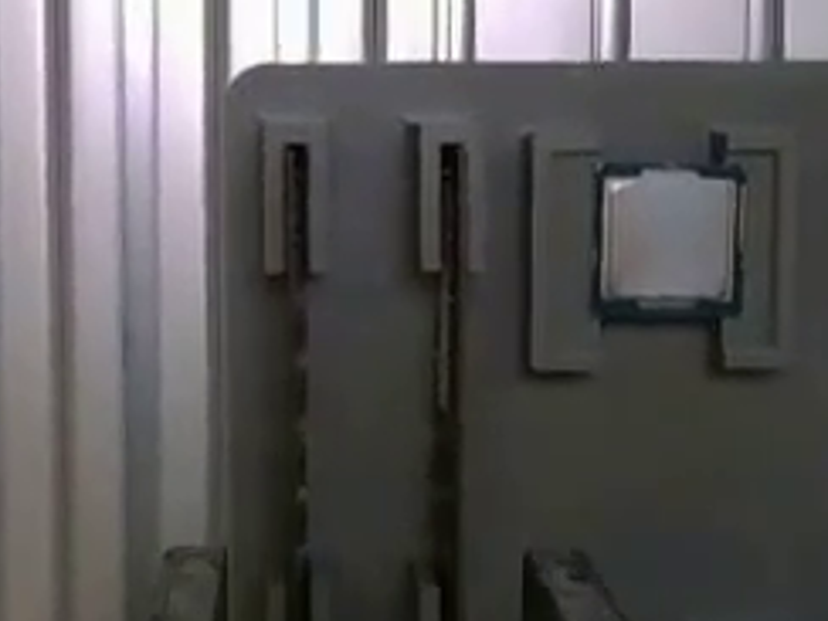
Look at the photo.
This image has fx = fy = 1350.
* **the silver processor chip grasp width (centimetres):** 3
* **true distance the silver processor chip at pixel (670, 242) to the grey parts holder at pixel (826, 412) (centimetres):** 6
